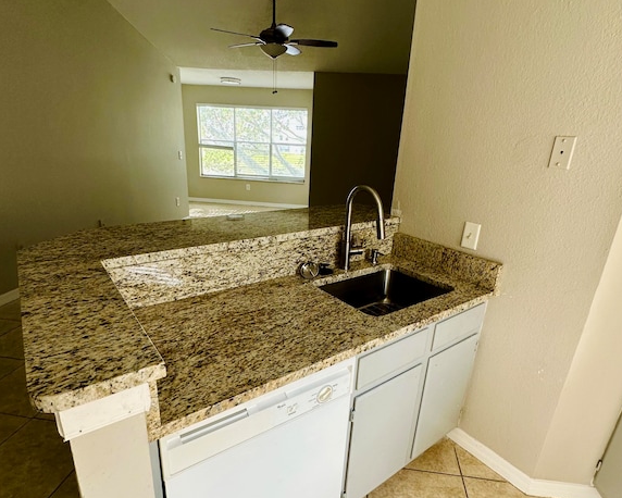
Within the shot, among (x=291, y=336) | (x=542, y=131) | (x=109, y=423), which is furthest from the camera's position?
(x=542, y=131)

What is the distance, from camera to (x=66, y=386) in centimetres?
54

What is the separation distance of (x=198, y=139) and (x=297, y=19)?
16.1 feet

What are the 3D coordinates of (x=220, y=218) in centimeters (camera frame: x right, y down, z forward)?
(-44, -15, 166)

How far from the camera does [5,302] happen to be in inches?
113

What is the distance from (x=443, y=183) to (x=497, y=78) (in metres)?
0.46

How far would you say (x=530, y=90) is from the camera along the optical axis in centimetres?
123

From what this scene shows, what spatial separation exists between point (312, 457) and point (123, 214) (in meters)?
4.03

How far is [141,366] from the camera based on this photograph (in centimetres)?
60

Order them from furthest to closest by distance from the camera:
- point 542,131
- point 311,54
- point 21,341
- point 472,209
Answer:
point 311,54 → point 21,341 → point 472,209 → point 542,131

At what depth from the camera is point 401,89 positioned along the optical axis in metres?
4.71

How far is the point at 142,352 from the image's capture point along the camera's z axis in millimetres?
640

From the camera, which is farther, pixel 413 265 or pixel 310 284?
pixel 413 265

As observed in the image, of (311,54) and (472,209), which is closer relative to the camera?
(472,209)

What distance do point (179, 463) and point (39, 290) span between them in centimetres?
56

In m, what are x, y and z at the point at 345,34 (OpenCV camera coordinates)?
(0.38, -2.37, 3.73)

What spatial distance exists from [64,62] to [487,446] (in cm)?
443

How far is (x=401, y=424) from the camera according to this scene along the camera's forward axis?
4.39ft

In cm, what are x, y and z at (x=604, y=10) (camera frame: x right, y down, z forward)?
(92, -75, 103)

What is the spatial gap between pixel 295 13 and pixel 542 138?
10.4ft

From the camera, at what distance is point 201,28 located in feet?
13.0

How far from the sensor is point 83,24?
3382 mm

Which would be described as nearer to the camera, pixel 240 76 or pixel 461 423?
pixel 461 423
